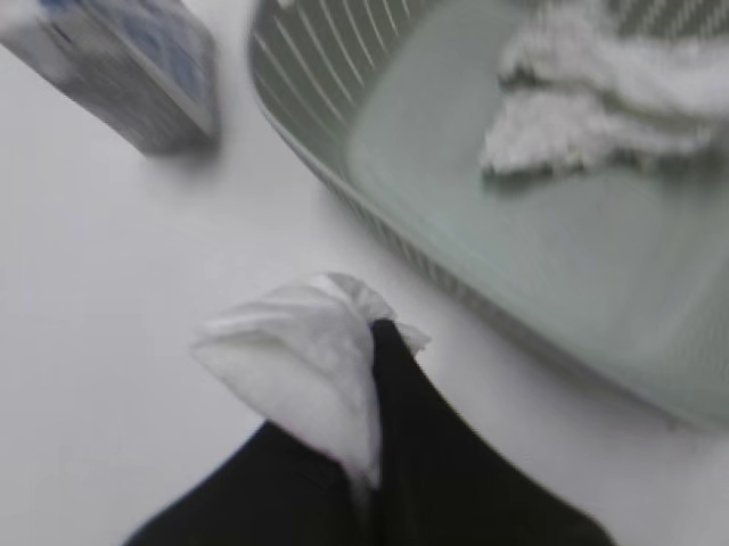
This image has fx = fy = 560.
The pale green lattice basket near x=442, y=205 lies at roughly 0.29 metres from the camera.
The crumpled white paper wad near x=301, y=369 lies at roughly 0.10 metres from the camera.
The surface at x=547, y=92 lies at roughly 0.28 metres from the camera.
